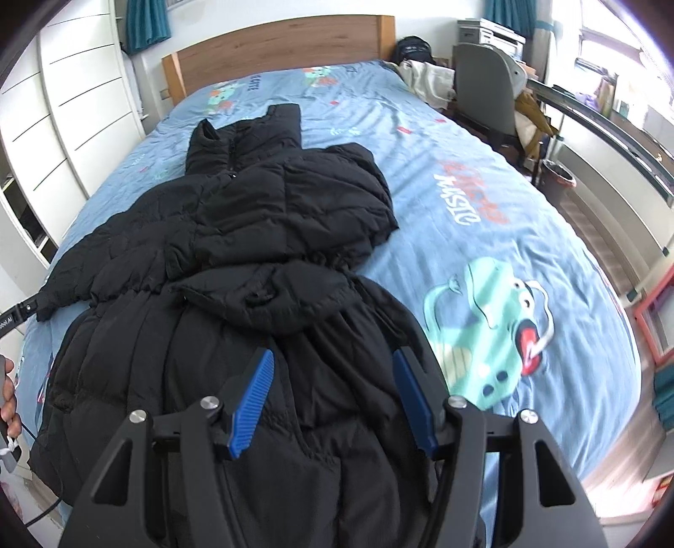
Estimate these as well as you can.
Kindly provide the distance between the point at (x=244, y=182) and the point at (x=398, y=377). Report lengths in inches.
approximately 12.0 inches
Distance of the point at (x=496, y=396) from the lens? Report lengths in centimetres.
approximately 20.9 centimetres
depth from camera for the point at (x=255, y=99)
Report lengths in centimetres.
approximately 101.3 centimetres
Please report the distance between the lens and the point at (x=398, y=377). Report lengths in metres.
approximately 0.104 metres
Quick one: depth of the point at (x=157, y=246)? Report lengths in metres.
approximately 0.316 metres
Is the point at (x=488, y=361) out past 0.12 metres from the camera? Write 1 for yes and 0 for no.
1
